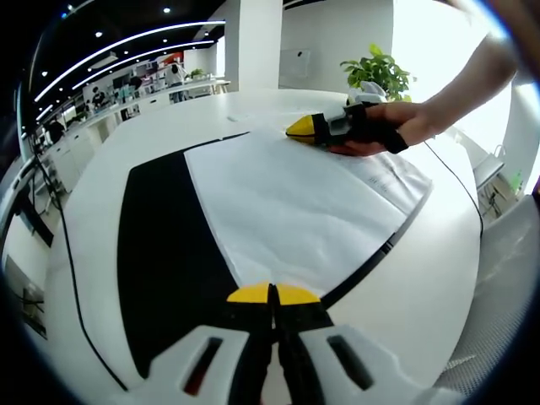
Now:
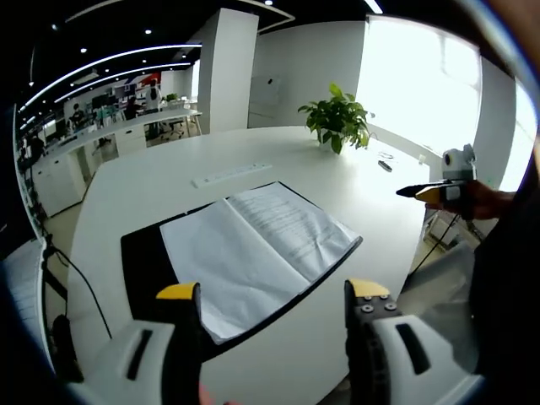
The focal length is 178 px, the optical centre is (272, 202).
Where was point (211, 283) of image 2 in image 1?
[261, 211]
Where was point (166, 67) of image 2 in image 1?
[188, 46]
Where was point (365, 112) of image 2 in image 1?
[407, 74]
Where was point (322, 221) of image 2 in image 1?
[392, 156]
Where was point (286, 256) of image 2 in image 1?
[367, 181]
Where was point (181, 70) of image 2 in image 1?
[204, 48]
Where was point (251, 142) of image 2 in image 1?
[289, 96]
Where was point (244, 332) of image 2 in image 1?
[326, 294]
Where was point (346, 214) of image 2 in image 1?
[410, 158]
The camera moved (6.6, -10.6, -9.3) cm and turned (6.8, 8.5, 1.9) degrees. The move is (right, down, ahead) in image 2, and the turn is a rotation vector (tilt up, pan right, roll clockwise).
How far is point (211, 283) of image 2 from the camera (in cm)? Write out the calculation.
In image 1: (261, 211)
Lens distortion: too large to triangulate
Depth ≈ 26.3 cm
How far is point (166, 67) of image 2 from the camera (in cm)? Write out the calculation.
In image 1: (188, 46)
Lens distortion: too large to triangulate
Depth ≈ 436.8 cm
